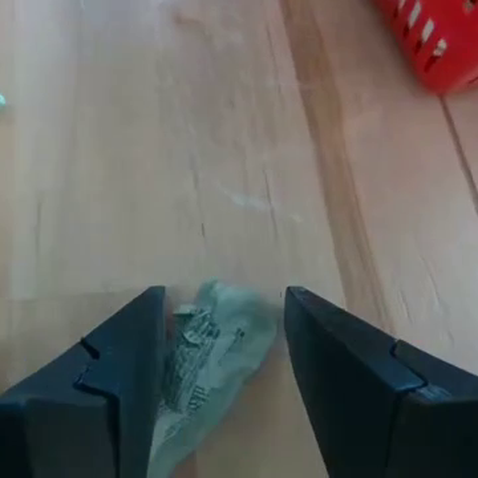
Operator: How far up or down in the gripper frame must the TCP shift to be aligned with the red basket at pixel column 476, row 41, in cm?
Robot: up by 6.4
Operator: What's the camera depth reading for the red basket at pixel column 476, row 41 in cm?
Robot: 10.8
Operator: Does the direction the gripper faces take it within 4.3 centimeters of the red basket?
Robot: no
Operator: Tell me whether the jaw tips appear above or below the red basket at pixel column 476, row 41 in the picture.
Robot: below
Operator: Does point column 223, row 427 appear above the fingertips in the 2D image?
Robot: no
